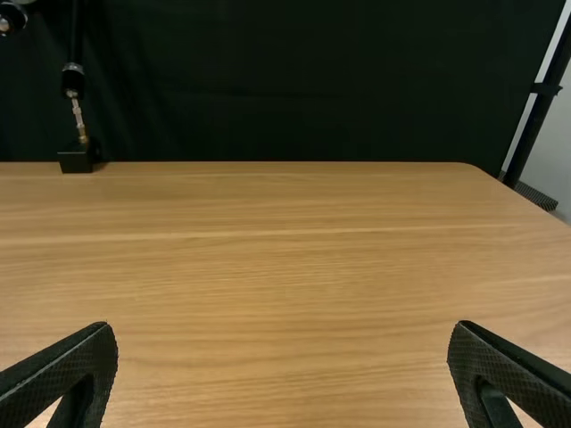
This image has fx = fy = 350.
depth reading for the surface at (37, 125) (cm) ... 63.9
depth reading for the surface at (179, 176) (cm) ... 55.0
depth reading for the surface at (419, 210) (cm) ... 49.2
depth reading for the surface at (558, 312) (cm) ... 32.9
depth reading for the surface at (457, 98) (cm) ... 71.7
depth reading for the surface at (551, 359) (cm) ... 28.1
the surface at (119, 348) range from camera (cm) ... 27.1
